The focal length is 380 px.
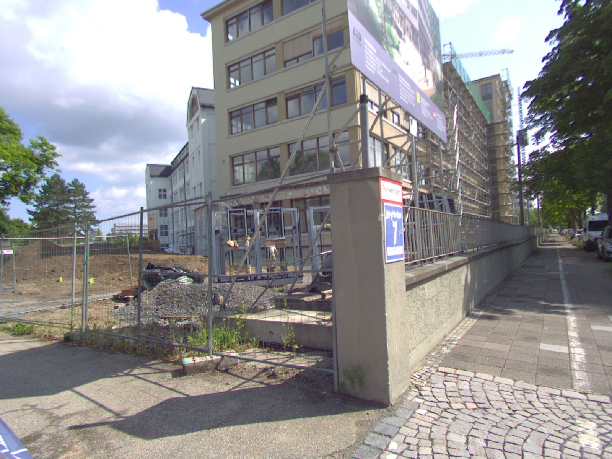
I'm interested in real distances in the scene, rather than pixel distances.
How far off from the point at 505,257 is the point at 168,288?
963 centimetres

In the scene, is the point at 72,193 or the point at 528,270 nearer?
the point at 528,270

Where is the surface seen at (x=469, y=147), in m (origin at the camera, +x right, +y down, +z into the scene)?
(23.86, -11.63, 56.88)

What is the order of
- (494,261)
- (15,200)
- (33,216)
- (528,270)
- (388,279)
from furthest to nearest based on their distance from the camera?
(33,216) → (15,200) → (528,270) → (494,261) → (388,279)

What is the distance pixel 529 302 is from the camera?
7632 millimetres

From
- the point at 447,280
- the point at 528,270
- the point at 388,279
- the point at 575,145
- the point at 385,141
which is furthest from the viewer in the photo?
the point at 575,145

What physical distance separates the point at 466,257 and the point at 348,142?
3178 mm

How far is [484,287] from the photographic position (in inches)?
311

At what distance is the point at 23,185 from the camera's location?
72.0 feet

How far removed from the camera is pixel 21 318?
873 centimetres

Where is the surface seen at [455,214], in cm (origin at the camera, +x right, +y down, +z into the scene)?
(259, -26, 675)

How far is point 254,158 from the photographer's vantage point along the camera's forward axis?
3048cm

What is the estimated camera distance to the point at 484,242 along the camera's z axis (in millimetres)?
9144

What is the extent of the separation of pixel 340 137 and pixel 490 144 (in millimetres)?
73255

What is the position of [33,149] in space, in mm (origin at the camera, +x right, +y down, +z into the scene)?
(-17306, -4924, 23466)

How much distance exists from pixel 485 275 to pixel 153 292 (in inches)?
313

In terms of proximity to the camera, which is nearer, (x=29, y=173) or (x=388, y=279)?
(x=388, y=279)

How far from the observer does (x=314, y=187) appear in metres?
27.4

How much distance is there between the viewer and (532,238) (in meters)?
24.0

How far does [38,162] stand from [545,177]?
3120 cm

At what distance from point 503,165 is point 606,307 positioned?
74.5 m

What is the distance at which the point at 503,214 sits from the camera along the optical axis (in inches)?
2685

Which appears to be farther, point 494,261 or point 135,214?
point 494,261
